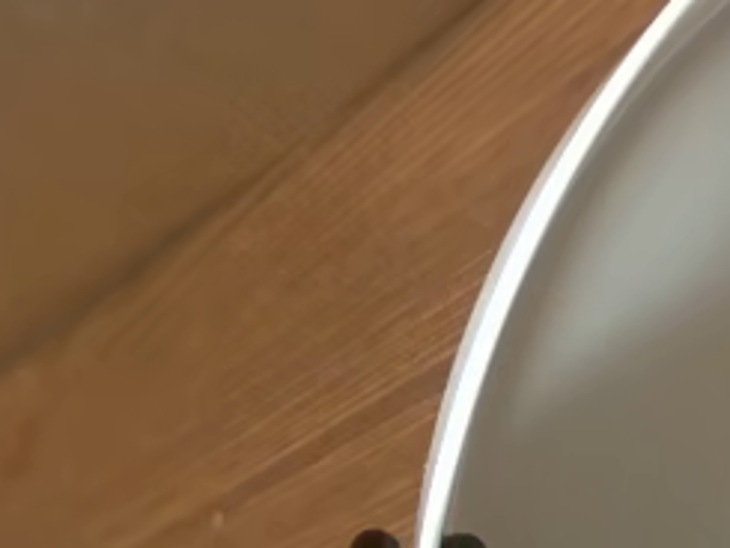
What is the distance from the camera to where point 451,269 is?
1.237 feet

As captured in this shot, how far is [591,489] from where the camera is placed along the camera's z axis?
124mm

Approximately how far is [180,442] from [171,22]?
19.1 cm

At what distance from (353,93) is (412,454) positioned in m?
0.188

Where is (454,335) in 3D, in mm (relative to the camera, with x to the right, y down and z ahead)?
(34, 23, 363)

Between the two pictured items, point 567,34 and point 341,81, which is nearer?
point 567,34

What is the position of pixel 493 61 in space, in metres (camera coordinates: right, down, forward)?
(0.055, -0.091, 0.407)

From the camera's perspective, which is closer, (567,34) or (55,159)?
(567,34)

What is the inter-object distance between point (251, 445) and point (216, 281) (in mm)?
102

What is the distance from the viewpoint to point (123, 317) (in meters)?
0.541

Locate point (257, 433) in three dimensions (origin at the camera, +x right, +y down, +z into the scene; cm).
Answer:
(-4.5, 6.8, 42.2)

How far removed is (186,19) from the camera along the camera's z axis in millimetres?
414

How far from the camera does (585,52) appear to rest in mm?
372

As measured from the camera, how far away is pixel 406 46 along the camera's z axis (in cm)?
44.5

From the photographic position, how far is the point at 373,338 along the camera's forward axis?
39.4 centimetres

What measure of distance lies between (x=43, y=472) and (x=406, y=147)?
276 mm

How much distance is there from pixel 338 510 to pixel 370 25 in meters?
0.211

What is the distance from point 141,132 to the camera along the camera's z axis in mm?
465

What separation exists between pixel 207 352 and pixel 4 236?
13.2 cm

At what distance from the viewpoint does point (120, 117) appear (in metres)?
0.456
